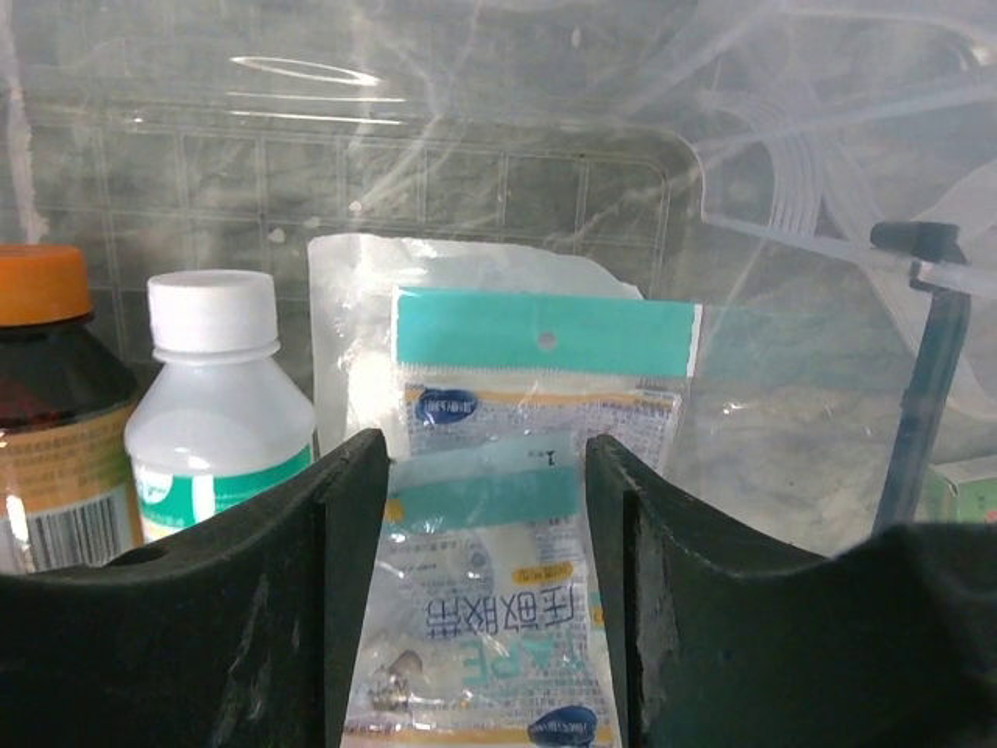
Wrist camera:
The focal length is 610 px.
Quick question: if the gripper goes left, does it move toward the orange cap at pixel (42, 279)? (yes/no)
Yes
How must the orange cap at pixel (42, 279) translate in the camera frame (left/right, up/down, forward/back) to arrive where the packet at pixel (483, 650) is?
Right 10.5 cm, down 8.6 cm, back 0.3 cm
The white bottle is the destination. Which way should the packet be pushed: left or right?
Left
Toward the orange cap at pixel (42, 279), does the white bottle need to move up or down in the image?
Up
